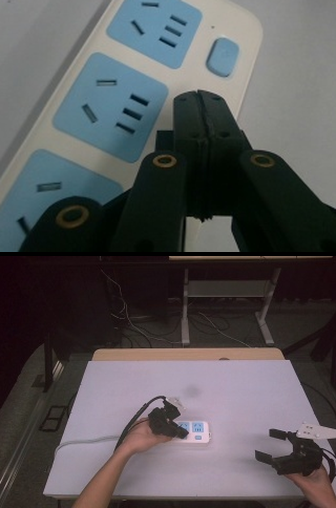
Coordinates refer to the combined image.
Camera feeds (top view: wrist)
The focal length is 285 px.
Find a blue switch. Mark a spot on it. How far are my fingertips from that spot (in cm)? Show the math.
Where the fingertips would meet: pixel (194, 115), depth ~ 11.4 cm
Blue switch: pixel (223, 56), depth ~ 12.7 cm
Forward = object depth - fingertip depth = 12.7 - 11.4 = 1.3 cm
Right of the fingertips ~ 1.4 cm
Down from the fingertips ~ -2.5 cm
Total distance = sqrt(forward**2 + right**2 + down**2) = sqrt(1.3**2 + 1.4**2 + (-2.5)**2) = 3.1 cm
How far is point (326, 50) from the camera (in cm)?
18.4
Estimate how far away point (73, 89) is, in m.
0.109
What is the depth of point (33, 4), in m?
0.146
